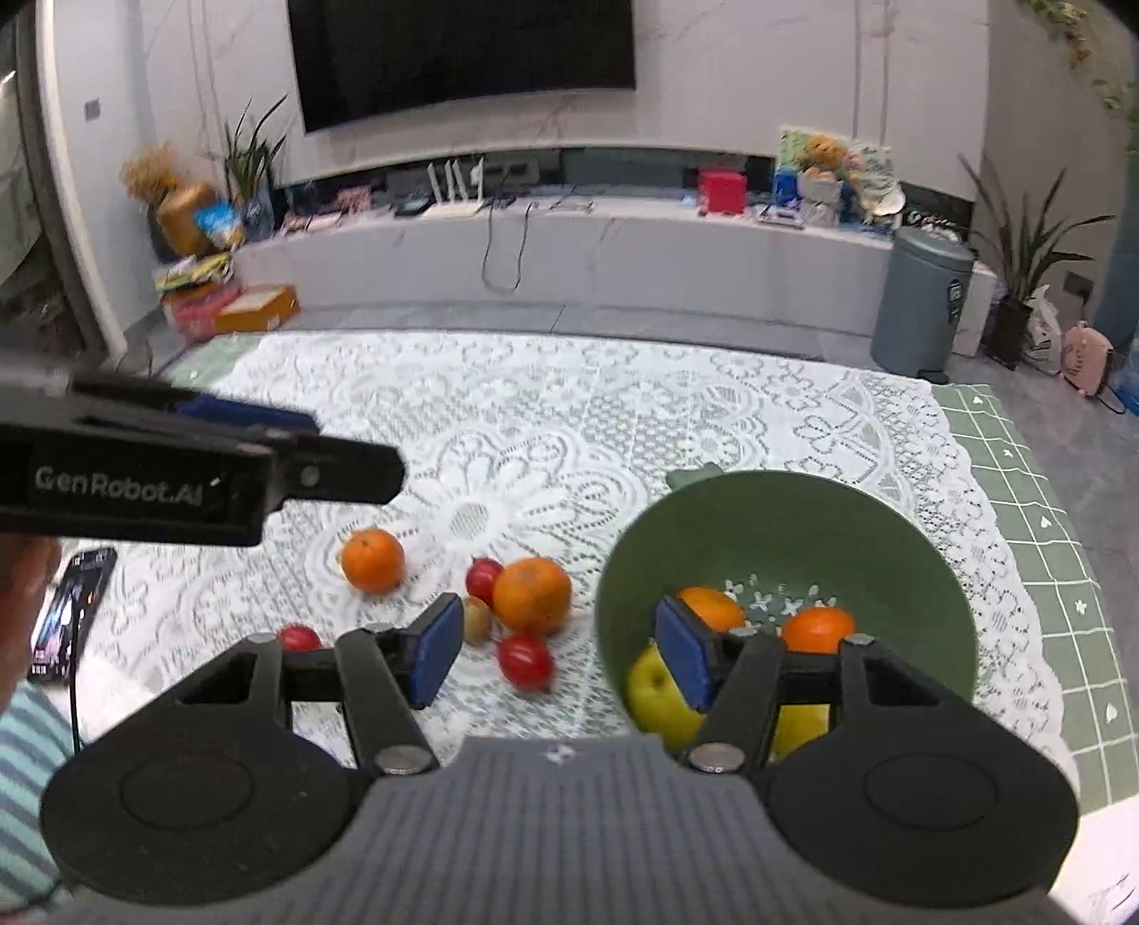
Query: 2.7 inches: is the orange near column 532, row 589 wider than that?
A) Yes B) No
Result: B
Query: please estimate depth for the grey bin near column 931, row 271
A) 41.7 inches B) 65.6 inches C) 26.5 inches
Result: A
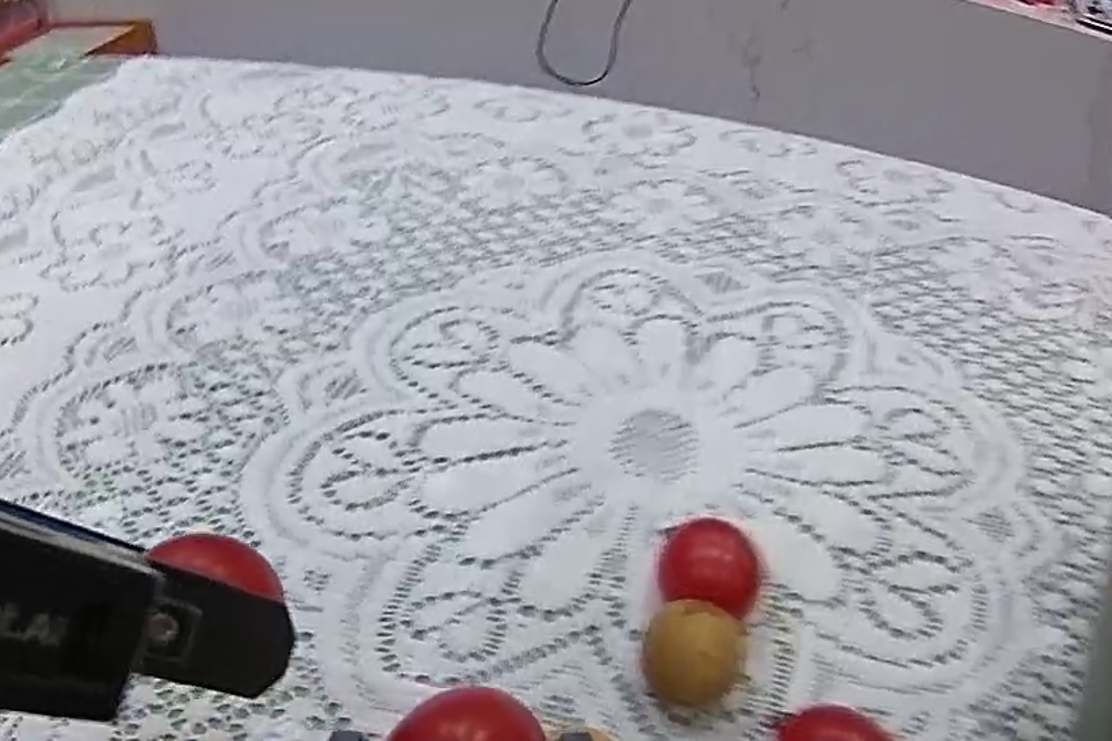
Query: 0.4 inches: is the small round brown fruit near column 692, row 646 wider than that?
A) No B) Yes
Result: B
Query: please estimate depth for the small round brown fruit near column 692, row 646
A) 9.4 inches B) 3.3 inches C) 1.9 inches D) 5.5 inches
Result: A
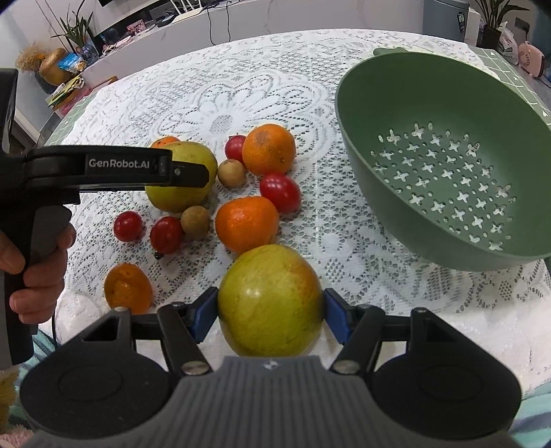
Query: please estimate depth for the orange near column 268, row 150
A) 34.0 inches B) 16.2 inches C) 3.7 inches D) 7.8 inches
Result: D
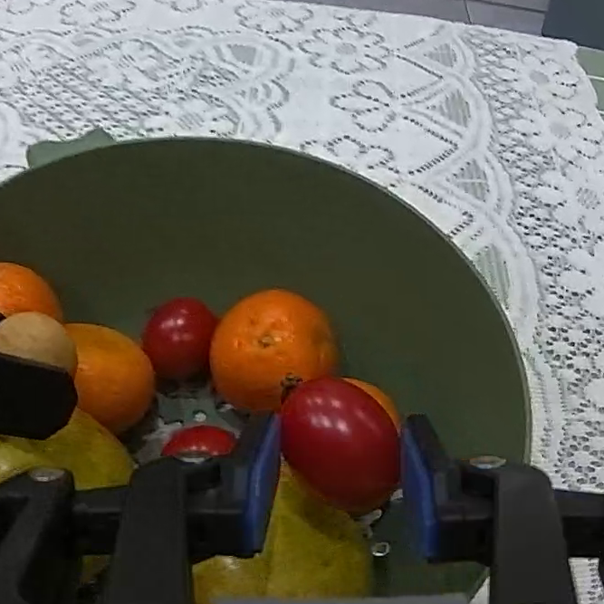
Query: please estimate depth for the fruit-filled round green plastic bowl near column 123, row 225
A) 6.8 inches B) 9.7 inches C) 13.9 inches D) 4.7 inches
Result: B
